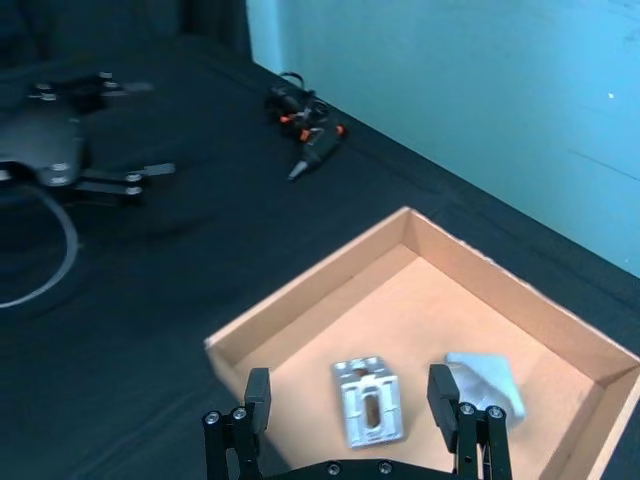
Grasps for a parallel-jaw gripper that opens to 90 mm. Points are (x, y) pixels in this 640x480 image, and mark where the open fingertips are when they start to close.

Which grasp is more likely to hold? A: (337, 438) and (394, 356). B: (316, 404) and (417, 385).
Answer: B

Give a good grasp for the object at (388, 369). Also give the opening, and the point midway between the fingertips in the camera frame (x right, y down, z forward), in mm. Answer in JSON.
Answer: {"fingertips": [[321, 397], [409, 395]], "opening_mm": 58, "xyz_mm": [31, 102, 257]}

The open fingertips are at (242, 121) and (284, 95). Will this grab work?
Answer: No

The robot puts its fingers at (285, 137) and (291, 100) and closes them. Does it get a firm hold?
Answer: Yes

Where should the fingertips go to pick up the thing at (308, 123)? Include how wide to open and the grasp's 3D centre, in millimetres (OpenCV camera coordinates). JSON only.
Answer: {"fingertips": [[285, 138], [337, 114]], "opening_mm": 87, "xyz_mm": [-7, -136, 465]}

